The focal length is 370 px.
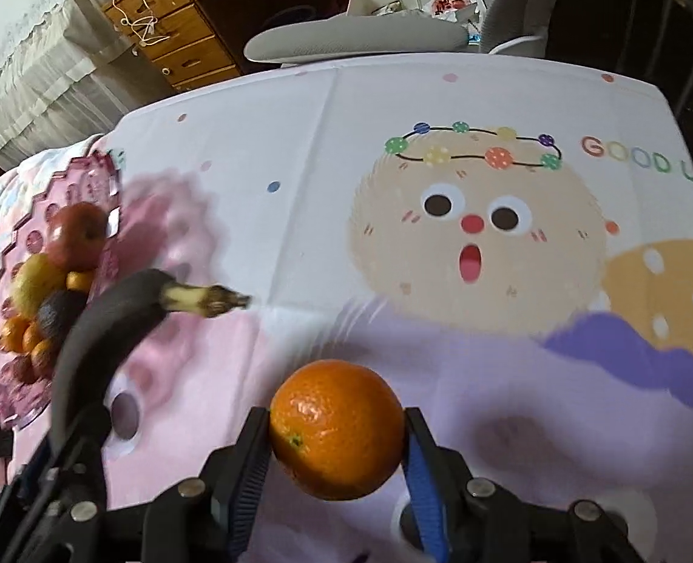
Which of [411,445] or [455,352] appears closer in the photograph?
[411,445]

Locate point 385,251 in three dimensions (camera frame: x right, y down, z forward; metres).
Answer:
(0.025, -0.019, 0.237)

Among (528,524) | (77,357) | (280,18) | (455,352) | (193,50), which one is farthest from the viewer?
(280,18)

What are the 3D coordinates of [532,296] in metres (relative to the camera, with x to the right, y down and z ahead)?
(0.110, 0.007, 0.200)

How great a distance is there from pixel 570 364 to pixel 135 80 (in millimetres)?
1654

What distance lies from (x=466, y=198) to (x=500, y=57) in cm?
17.4

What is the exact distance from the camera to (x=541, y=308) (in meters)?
0.196

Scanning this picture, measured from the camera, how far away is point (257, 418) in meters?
0.106

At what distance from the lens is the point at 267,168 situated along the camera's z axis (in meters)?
0.296

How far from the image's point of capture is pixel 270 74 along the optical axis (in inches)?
14.01

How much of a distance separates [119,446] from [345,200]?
26.6cm

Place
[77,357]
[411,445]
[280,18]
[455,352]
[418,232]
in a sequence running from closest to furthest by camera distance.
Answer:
[411,445] → [77,357] → [455,352] → [418,232] → [280,18]

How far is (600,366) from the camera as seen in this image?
0.567 ft

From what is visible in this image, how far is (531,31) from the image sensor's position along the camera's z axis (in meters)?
0.350

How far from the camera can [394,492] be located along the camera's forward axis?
180mm

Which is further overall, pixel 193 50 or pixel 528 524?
pixel 193 50

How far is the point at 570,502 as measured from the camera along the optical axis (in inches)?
5.89

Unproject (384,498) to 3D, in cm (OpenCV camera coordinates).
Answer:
(2.2, 12.0, 18.1)

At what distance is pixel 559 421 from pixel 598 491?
5.0 cm

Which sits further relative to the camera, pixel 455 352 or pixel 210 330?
pixel 210 330

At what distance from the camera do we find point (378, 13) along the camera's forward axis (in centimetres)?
62.4

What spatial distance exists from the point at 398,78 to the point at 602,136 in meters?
0.180

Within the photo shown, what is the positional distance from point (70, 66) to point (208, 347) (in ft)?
4.966
